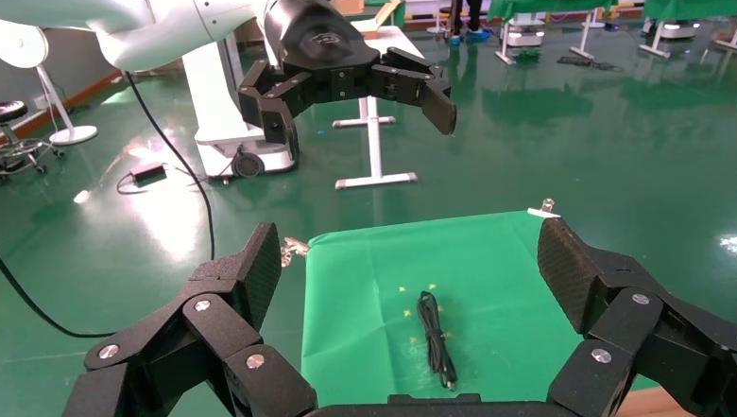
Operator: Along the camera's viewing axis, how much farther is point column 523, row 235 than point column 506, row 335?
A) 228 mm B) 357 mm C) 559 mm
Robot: A)
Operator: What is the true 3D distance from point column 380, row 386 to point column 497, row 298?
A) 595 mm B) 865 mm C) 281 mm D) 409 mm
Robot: C)
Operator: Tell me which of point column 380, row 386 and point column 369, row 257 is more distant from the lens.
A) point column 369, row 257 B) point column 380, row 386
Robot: A)
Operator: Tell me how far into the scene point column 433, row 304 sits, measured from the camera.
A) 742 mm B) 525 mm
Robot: A)
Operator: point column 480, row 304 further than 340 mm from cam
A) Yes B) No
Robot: A)
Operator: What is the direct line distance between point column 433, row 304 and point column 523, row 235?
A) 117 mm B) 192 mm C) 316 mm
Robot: C)
